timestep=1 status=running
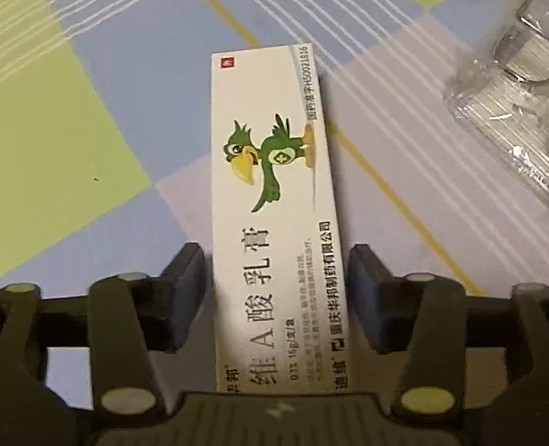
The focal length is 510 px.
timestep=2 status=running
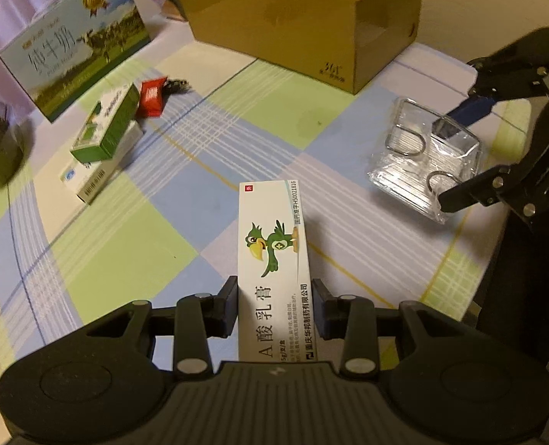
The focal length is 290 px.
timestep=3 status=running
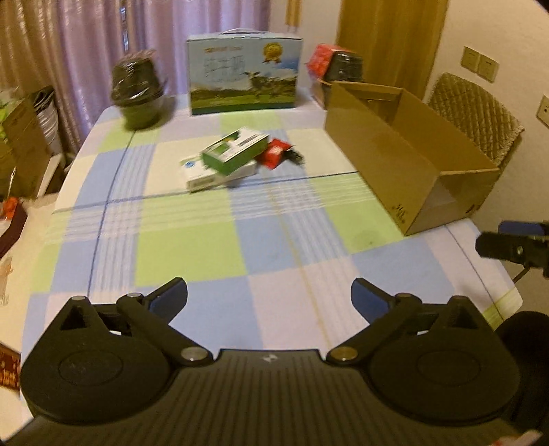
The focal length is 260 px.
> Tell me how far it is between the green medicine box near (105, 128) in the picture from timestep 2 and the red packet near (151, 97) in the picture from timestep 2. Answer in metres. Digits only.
0.094
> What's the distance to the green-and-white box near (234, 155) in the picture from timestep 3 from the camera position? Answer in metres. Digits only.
0.397
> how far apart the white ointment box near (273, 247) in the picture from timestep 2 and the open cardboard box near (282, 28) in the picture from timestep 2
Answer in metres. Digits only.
0.293
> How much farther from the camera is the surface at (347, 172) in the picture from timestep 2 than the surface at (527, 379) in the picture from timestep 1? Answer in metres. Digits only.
0.207
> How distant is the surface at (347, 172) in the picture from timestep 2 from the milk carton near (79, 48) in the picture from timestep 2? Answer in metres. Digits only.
0.528
